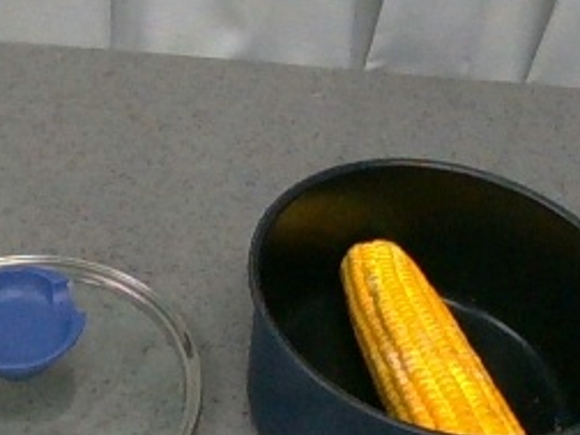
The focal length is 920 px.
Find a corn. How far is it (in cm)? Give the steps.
Location: (431, 380)
Opposite edges: (374, 381), (458, 329)
Size in the image = √((458 − 374)² + (381 − 329)²) = 99 px
Real size ≈ 4.5 cm
Distance from the camera = focal length × real size / size in the image = 920 × 4.5 / 99 = 41.8 cm
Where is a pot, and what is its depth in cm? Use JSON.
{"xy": [548, 307], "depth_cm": 45.2}
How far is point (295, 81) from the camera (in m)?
0.70
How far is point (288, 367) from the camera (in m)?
0.36
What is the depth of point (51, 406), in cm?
42.7
